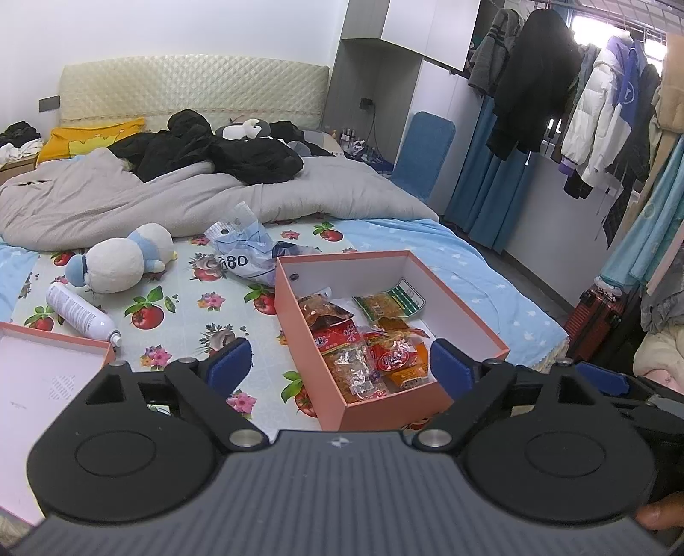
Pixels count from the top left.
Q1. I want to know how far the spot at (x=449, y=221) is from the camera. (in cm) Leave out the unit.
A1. 270.3

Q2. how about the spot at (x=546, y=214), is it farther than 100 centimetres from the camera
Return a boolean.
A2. true

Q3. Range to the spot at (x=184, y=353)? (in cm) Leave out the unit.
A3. 50.1

